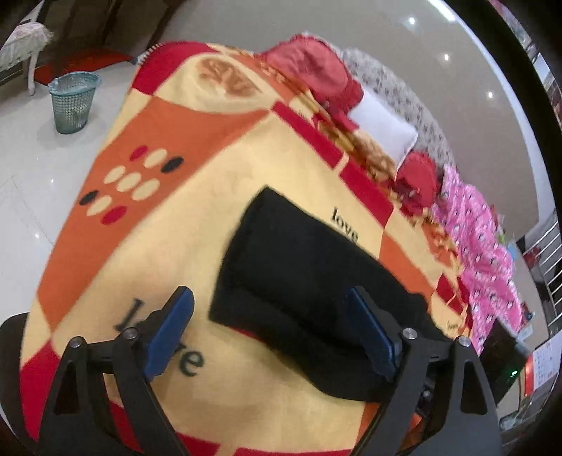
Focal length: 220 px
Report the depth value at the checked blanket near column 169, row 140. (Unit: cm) 27.6 centimetres from the camera.
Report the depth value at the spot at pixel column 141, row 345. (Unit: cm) 6.2 centimetres from the camera.
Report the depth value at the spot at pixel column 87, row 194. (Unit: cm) 21.0 centimetres from the camera.
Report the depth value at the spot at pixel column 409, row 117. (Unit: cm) 75.4 centimetres from the camera.
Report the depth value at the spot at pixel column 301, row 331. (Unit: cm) 13.4 centimetres from the camera.
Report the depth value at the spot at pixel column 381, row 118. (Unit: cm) 70.7 centimetres from the camera.
